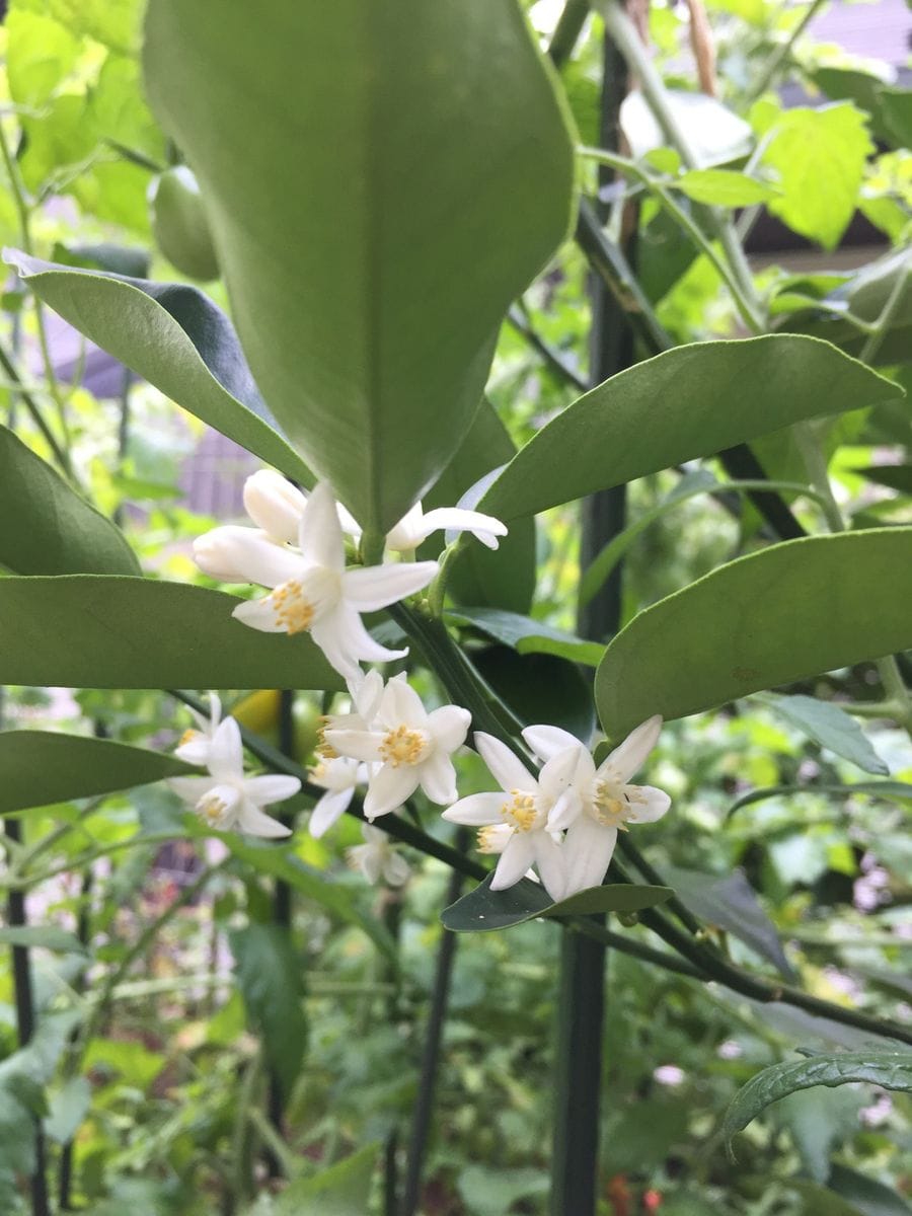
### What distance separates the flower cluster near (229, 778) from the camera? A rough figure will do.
Maybe 25cm.

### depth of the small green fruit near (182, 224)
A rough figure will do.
Around 32cm.

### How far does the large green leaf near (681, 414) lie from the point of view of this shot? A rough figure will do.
It's 19cm away.

